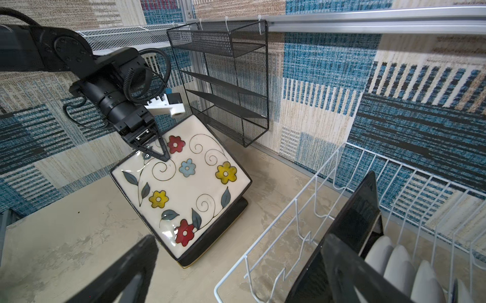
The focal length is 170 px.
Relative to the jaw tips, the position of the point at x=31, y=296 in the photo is lower.
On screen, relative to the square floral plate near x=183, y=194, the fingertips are lower.
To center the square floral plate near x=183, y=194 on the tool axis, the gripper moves 12.6 cm left and 15.6 cm down.
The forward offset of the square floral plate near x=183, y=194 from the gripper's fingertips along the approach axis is 22.6 cm.
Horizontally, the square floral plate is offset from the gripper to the left.
